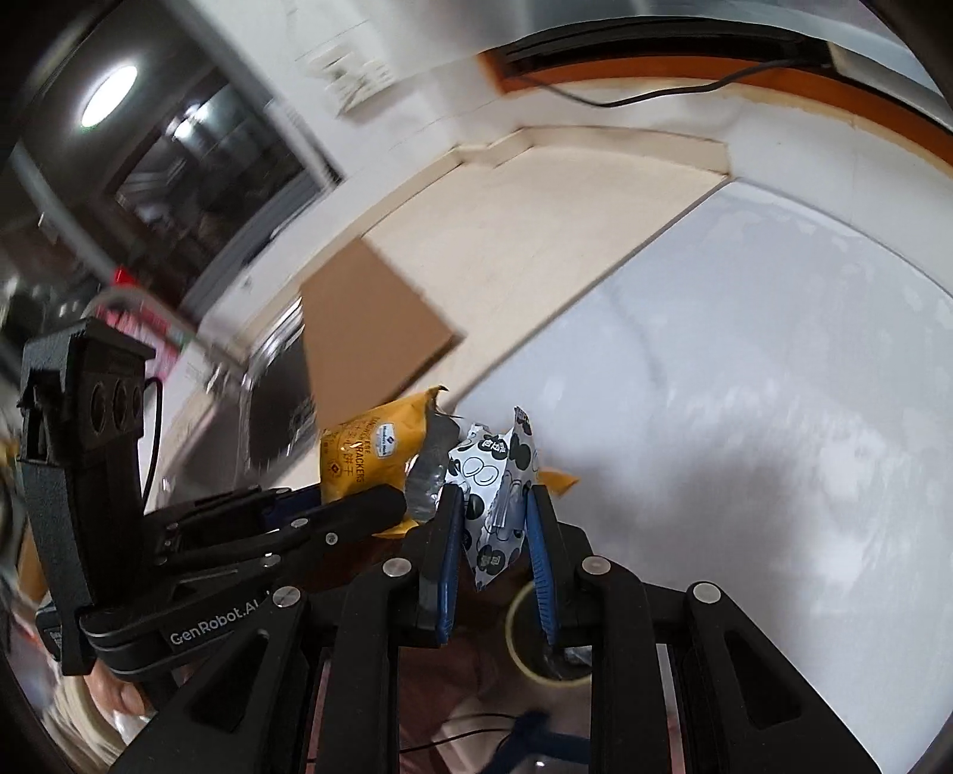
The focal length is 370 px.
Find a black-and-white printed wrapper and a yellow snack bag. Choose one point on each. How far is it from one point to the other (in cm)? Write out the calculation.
Black-and-white printed wrapper: at (494, 468), depth ≈ 12.0 cm
Yellow snack bag: at (365, 452), depth ≈ 14.4 cm
Difference in the image plane ≈ 5.2 cm
Depth difference = 14.4 - 12.0 = 2.4 cm
Distance = sqrt(difference in the image plane^2 + depth difference^2) = sqrt(5.2^2 + 2.4^2) = 5.7 cm
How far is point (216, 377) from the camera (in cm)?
57.5
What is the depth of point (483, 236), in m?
0.408
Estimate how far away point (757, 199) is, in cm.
24.4
